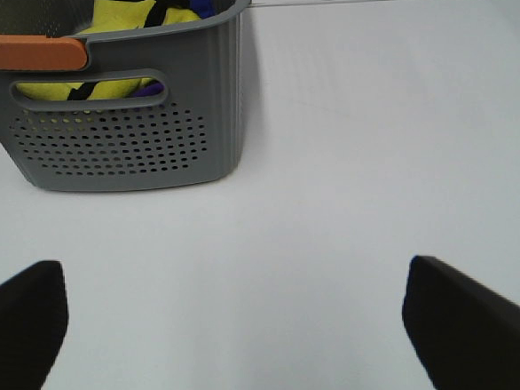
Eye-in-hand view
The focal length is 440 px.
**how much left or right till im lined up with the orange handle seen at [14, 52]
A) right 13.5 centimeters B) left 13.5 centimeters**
B

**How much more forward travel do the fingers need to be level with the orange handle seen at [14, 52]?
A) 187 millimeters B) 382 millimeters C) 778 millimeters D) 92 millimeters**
A

